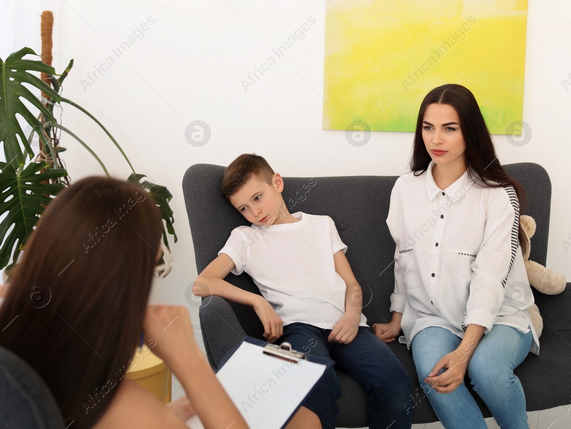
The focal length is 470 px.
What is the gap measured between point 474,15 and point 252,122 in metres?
1.11

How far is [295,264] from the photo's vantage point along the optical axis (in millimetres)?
1541

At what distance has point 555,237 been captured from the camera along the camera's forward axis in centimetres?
216

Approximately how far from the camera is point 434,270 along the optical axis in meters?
1.51

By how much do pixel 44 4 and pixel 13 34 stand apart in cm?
26

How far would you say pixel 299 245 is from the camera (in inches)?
62.4

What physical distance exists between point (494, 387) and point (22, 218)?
163 cm

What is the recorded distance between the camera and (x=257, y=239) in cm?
158

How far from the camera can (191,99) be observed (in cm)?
236

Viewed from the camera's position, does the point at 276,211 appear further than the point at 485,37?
No

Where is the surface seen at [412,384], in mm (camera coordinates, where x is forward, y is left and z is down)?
(1289, -350, 467)

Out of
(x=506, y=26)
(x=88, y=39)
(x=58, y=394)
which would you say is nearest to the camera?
(x=58, y=394)

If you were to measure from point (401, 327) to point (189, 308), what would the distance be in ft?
4.45

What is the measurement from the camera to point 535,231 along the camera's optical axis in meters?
1.77

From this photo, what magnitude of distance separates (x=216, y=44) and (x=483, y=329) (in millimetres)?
1766

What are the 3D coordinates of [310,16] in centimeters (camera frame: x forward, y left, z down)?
(220, -12, -93)

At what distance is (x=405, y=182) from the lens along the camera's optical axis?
171 centimetres

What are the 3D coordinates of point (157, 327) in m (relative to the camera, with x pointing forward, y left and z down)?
(0.63, 0.17, 0.15)

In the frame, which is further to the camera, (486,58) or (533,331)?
(486,58)

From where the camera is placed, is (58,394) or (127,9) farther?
(127,9)

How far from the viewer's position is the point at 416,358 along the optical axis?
4.50ft

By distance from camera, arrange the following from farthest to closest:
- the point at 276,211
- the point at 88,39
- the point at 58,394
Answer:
the point at 88,39 > the point at 276,211 > the point at 58,394

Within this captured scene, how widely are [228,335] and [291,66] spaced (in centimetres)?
147
